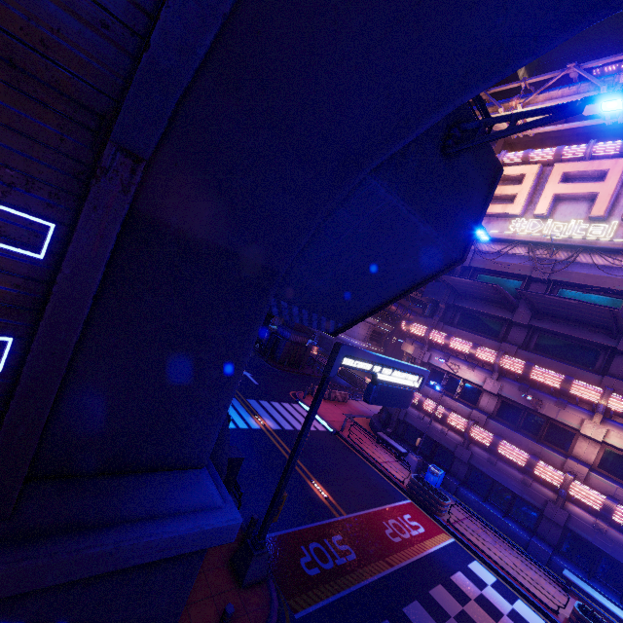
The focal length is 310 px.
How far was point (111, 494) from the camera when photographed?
15.2ft

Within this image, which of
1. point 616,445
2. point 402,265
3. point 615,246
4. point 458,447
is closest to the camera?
point 402,265

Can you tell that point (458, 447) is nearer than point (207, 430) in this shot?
No

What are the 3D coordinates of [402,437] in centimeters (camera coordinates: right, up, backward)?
(693, -960, -2372)

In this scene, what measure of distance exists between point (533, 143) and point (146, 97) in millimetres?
31207

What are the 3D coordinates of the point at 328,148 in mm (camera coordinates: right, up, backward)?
(231, 2214, -4230)

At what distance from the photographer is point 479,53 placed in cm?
321

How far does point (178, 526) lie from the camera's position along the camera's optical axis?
4.97 meters

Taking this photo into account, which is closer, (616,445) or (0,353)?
(0,353)

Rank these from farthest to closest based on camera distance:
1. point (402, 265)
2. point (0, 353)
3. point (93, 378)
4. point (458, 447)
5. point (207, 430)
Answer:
1. point (458, 447)
2. point (402, 265)
3. point (207, 430)
4. point (93, 378)
5. point (0, 353)

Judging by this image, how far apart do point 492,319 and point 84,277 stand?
23384 mm

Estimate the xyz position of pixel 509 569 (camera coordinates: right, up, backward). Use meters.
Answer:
(9.12, -11.90, -14.34)

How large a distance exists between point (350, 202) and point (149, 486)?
616 cm

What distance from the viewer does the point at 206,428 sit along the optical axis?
5508 mm

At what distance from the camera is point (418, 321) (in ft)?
82.2

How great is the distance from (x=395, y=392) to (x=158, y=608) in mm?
8313

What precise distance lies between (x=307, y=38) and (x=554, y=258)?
21.7m

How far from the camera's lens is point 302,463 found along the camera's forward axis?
16.6 meters

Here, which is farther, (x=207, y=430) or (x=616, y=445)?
(x=616, y=445)

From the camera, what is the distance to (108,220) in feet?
11.9

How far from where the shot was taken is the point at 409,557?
42.0 feet

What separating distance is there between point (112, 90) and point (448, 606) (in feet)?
54.2

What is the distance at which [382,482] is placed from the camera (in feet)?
59.3
